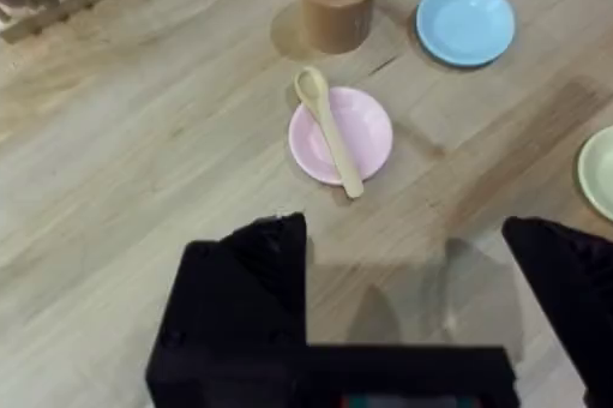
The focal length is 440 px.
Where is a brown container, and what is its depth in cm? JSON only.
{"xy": [341, 18], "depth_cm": 32.3}
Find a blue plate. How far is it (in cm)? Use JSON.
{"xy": [467, 22], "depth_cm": 36.3}
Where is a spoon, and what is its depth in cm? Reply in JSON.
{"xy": [312, 88], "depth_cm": 34.0}
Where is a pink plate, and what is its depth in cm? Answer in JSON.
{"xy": [362, 119], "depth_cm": 34.1}
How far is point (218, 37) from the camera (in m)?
0.372
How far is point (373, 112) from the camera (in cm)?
33.9
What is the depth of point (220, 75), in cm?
36.3
